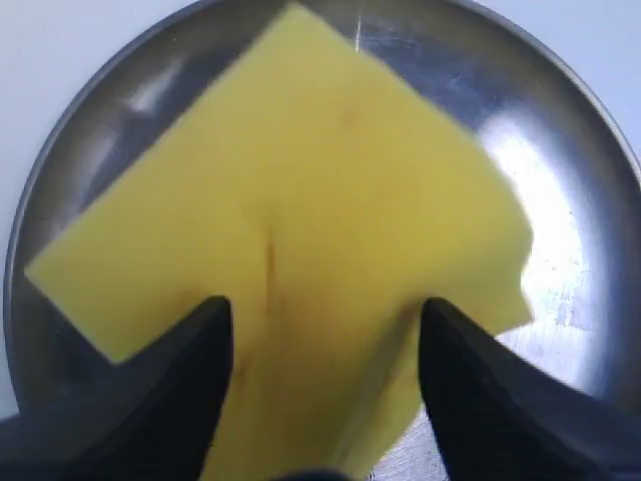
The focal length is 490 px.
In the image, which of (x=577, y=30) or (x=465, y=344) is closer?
(x=465, y=344)

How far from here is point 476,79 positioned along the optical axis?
19.9 cm

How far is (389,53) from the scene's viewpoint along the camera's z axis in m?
0.200

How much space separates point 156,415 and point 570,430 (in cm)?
5.3

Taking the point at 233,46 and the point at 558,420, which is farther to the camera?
the point at 233,46

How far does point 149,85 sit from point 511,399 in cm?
18.0

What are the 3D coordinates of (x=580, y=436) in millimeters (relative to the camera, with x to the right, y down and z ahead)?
(32, 27, 61)

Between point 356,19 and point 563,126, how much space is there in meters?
0.092

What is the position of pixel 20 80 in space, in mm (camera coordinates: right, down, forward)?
(-127, -59, 212)

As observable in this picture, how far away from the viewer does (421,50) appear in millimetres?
200

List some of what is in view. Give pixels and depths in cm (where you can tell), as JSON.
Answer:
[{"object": "sponge", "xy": [301, 180]}, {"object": "plate", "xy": [576, 140], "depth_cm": 19.3}]

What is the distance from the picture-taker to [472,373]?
0.282ft

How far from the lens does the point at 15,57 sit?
211 millimetres

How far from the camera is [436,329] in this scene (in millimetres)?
100

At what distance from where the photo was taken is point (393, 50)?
0.200 m

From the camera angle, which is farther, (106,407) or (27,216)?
(27,216)

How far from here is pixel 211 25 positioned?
19.8cm
